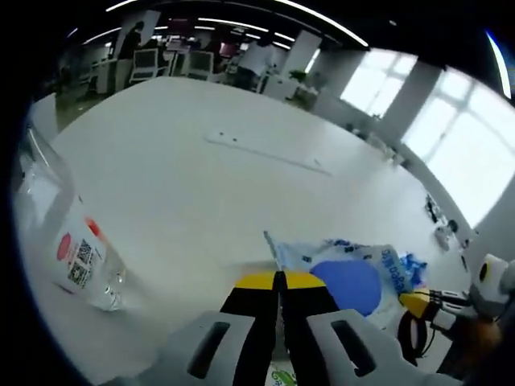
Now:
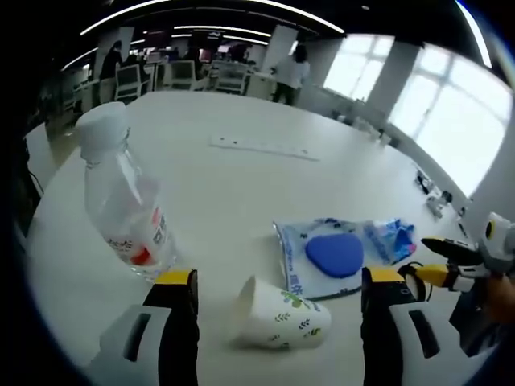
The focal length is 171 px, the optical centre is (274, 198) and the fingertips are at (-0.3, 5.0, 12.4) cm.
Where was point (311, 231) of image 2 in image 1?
[318, 254]
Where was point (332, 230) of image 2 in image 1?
[343, 255]
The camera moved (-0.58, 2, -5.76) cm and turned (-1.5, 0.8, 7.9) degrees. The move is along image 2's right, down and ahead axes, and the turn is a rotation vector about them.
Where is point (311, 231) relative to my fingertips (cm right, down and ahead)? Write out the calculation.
Match in image 1: (318, 254)
Lens distortion: too large to triangulate
Depth by eye ≈ 25.9 cm
Right of the camera ≈ 5.8 cm
Down from the camera ≈ 5.1 cm
From the fingertips = (right, down, depth) − fingertips = (5.8, 5.1, 25.9) − (-0.3, 5.0, 12.4) = (6.1, 0.1, 13.5) cm
Between the fingers? no
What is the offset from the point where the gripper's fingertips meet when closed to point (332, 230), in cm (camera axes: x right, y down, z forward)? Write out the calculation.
Match in image 1: (343, 255)
Lens distortion: too large to triangulate
Depth by eye ≈ 27.4 cm
Right of the camera ≈ 9.8 cm
Down from the camera ≈ 5.4 cm
From the fingertips = (right, down, depth) − fingertips = (9.8, 5.4, 27.4) − (-0.3, 5.0, 12.4) = (10.1, 0.4, 15.0) cm
Between the fingers? no
